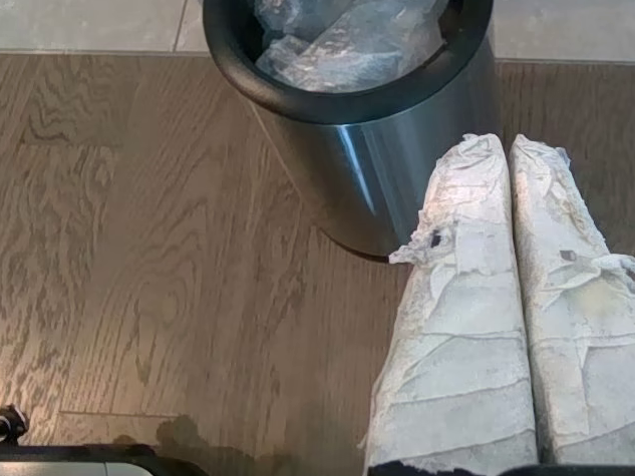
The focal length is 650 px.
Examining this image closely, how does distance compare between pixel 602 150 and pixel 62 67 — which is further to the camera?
pixel 62 67

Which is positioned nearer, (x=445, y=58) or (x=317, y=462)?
(x=445, y=58)

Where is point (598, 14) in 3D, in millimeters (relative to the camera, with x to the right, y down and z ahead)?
(375, -302, 798)

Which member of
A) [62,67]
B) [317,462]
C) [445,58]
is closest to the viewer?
[445,58]

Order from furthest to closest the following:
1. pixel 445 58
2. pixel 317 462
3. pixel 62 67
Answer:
pixel 62 67 → pixel 317 462 → pixel 445 58

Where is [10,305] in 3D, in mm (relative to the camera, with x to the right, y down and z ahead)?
(-345, 75, 833)

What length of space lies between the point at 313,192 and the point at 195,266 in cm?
24.3

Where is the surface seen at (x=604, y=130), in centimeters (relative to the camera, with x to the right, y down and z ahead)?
(35.5, -13.3, 74.5)

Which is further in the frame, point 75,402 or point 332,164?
point 75,402

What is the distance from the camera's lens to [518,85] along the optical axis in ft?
2.58

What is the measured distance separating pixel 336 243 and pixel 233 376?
0.600 feet

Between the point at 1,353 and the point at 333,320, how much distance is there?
378mm

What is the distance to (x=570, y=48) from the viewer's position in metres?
0.79

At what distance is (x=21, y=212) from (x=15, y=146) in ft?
0.31

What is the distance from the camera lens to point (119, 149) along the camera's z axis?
87.1 cm

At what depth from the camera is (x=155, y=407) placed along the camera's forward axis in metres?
0.76

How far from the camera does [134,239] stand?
0.83 meters

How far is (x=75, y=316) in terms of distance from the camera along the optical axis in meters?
0.81

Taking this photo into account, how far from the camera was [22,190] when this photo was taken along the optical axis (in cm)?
87.9

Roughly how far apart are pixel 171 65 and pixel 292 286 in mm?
354

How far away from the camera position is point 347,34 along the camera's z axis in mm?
462

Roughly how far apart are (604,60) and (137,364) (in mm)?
673

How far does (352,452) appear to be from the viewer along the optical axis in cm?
69.9
